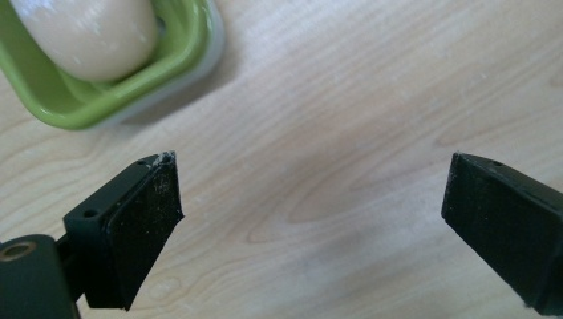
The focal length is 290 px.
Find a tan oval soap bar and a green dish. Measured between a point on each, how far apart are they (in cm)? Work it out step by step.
Tan oval soap bar: pixel (94, 35), depth ≈ 11.9 cm
Green dish: pixel (71, 103), depth ≈ 13.7 cm
Offset in the image plane ≈ 3.4 cm
Depth offset = 13.7 − 11.9 = 1.8 cm
Total distance = √(offset in the image plane² + depth offset²) = √(3.4² + 1.8²) = 3.8 cm
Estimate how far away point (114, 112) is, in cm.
12.8
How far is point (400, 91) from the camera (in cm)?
14.4
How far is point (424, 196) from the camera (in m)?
0.15
